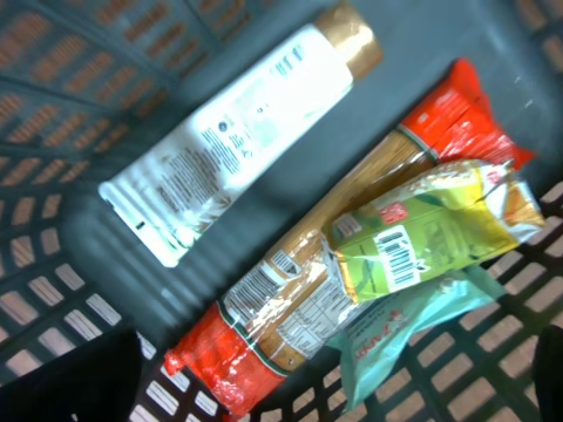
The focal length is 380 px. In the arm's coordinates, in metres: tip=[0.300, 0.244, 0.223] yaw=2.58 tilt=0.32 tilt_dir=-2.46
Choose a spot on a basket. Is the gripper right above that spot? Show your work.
Basket: at (86, 72)
Going straight down, the gripper lands at: (303, 221)
Gap right in the picture: about -0.106 m
Gap up in the picture: about 0.087 m
Picture right, in the arm's axes = (cos(yaw), sin(yaw)) = (cos(2.58), sin(2.58)) = (-0.846, 0.533)
Picture up, in the arm's axes = (-sin(yaw), cos(yaw)) = (-0.533, -0.846)
Move = gap right * picture right + gap up * picture up = -0.106 * (-0.846, 0.533) + 0.087 * (-0.533, -0.846) = (0.043, -0.130) m
Target = tip + move = (0.300, 0.244) + (0.043, -0.130) = (0.343, 0.114) m
Distance to move = sqrt(0.043^2 + (-0.130)^2) = 0.137 m
Lined up (within 0.02 m)? 0.137 >= 0.02, so no
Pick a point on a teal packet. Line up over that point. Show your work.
Teal packet: at (406, 312)
Going straight down, the gripper lands at: (303, 221)
Gap right in the picture: about 0.065 m
Gap up in the picture: about -0.053 m
Picture right, in the arm's axes = (cos(yaw), sin(yaw)) = (cos(2.58), sin(2.58)) = (-0.846, 0.533)
Picture up, in the arm's axes = (-sin(yaw), cos(yaw)) = (-0.533, -0.846)
Move = gap right * picture right + gap up * picture up = 0.065 * (-0.846, 0.533) + (-0.053) * (-0.533, -0.846) = (-0.027, 0.079) m
Target = tip + move = (0.300, 0.244) + (-0.027, 0.079) = (0.273, 0.323) m
Distance to move = sqrt((-0.027)^2 + 0.079^2) = 0.083 m
Lined up before moving (within 0.02 m)? 0.083 >= 0.02, so no
